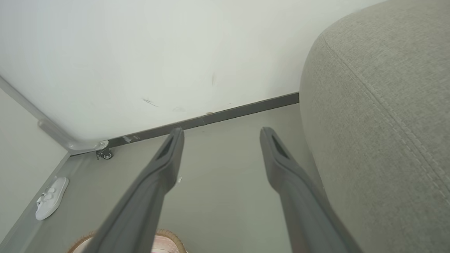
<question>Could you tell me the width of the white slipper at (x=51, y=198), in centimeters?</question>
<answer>Looks like 7.4 cm.</answer>
